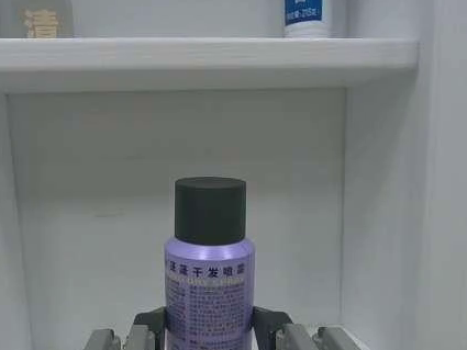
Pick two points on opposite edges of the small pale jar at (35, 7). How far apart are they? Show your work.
Real size ~ 3.4 cm
Opposite edges: (12, 7), (70, 7)
Size in pixels = 70 - 12 = 58 px
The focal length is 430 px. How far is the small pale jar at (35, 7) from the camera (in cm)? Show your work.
Distance = focal length * real size / size in pixels = 430 * 3.4 / 58 = 25.2 cm
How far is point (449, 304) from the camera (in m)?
0.267
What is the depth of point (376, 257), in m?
0.320
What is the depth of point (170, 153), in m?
0.339
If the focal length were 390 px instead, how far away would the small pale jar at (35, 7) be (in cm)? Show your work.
Distance = focal length * real size / size in pixels = 390 * 3.4 / 58 = 22.9 cm
